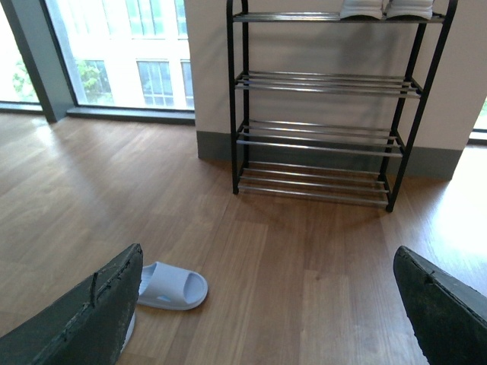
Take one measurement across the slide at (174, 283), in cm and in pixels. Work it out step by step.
True span ~ 9.2 cm
Edges: (169, 309), (178, 267)
Span in pixels = sqrt((178 - 169)**2 + (309 - 267)**2) = 43 px
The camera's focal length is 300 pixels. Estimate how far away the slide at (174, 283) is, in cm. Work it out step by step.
Distance from the camera = focal length * true span / span in pixels = 300 * 9.2 / 43 = 64.2 cm
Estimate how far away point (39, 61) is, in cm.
147.2
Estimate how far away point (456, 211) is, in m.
0.954
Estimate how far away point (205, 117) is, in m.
1.136
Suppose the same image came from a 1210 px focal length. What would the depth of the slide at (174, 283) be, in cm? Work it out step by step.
Distance from the camera = focal length * true span / span in pixels = 1210 * 9.2 / 43 = 258.9 cm
